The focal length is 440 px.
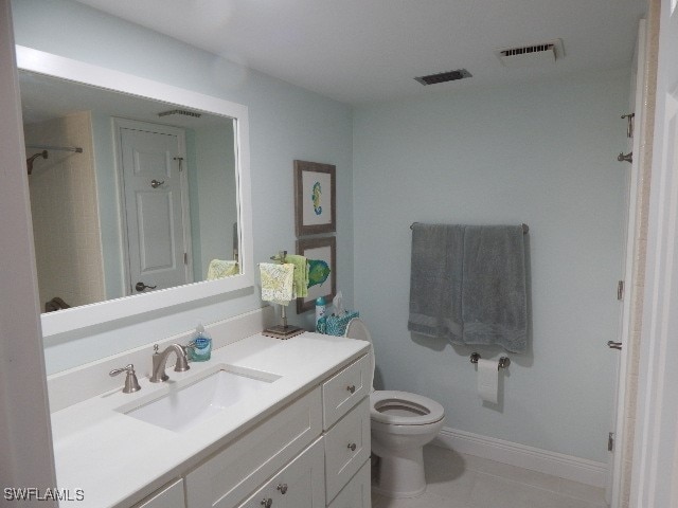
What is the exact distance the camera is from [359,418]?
6.30ft

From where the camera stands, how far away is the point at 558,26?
5.40 ft

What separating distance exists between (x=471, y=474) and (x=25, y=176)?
268 cm

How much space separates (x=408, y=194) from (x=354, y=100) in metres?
0.66

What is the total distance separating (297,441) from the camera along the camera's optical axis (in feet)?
4.89

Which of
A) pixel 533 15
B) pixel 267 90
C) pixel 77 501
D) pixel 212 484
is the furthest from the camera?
pixel 267 90

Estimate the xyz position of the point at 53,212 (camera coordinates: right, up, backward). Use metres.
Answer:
(-0.87, 0.13, -1.36)

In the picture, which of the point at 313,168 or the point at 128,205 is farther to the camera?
the point at 313,168

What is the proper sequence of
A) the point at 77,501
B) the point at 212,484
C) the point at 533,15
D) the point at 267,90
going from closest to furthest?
1. the point at 77,501
2. the point at 212,484
3. the point at 533,15
4. the point at 267,90

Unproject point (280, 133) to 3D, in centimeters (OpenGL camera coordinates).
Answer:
(-30, 60, -223)

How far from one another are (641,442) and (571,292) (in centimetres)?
181

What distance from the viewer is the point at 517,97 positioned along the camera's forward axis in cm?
240

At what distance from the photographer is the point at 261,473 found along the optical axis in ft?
4.35

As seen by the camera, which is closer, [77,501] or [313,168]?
[77,501]

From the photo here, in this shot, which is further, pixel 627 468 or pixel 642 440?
pixel 627 468

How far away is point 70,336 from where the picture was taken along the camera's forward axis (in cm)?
139

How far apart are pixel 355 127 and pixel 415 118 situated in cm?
41

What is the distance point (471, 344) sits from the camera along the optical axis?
2557 mm

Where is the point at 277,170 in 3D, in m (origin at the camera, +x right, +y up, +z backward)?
(-0.31, 0.42, -2.22)

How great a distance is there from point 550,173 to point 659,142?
5.92 ft

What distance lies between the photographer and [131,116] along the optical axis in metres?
1.58

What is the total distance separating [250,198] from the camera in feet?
6.75

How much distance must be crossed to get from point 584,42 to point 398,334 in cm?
185
